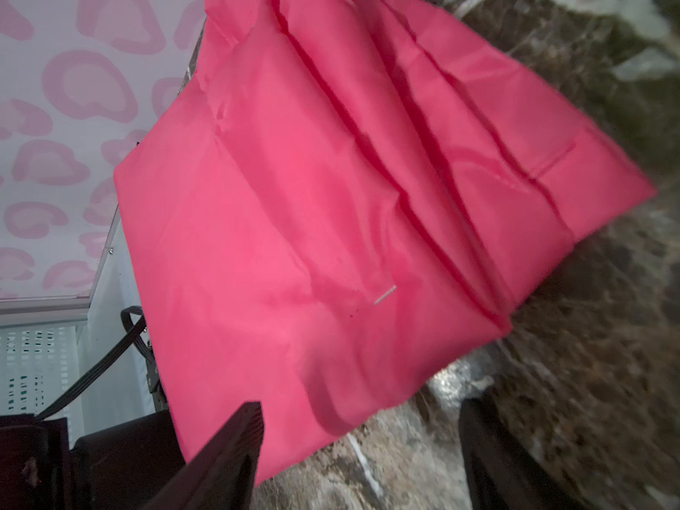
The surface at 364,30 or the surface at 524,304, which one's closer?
surface at 524,304
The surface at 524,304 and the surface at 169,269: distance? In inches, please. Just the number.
7.4
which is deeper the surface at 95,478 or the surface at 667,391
surface at 95,478
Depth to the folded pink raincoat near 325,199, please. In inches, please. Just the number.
4.1
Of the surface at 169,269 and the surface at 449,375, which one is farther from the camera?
surface at 169,269
